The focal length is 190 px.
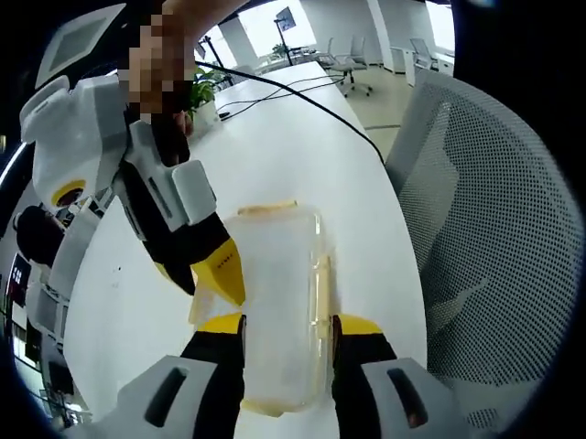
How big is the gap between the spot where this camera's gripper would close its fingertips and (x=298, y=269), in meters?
0.097

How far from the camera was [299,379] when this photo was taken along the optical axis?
0.481ft

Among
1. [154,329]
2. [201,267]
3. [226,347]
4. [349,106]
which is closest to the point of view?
[226,347]

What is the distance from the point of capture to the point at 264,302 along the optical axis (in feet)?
0.679

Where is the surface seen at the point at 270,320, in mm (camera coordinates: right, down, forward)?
(-21, 102, 192)

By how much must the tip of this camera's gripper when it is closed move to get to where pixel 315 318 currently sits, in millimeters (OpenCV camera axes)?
(28, 44, 57)

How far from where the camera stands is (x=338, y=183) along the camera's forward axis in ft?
0.923

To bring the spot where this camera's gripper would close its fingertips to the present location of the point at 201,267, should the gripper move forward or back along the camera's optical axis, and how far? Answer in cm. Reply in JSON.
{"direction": "back", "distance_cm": 1.8}

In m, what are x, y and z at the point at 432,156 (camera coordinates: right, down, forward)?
(0.180, -0.088, 0.184)

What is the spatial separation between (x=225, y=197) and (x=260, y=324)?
23.8 cm

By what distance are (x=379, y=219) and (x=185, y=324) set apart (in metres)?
0.294

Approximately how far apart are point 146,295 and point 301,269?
11.21 inches

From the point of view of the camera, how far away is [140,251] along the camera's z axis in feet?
1.124

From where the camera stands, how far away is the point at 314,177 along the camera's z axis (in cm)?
30.3

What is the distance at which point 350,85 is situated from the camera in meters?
2.543

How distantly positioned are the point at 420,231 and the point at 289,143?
0.309m

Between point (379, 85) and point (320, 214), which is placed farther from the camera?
point (379, 85)

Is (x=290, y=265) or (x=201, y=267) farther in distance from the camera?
(x=290, y=265)

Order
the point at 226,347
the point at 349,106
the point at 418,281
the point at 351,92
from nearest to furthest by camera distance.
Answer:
1. the point at 226,347
2. the point at 418,281
3. the point at 349,106
4. the point at 351,92

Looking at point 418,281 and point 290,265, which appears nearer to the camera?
point 418,281

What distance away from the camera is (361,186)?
266 mm

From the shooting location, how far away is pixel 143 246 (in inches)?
13.74

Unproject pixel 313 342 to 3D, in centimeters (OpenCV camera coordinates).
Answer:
(2.3, 11.5, 16.7)

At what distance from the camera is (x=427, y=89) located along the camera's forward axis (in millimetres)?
143

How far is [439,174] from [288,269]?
0.727 feet

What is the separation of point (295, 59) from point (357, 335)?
308.1 centimetres

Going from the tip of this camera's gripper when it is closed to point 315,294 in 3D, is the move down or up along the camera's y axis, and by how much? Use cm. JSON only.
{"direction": "down", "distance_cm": 2.2}
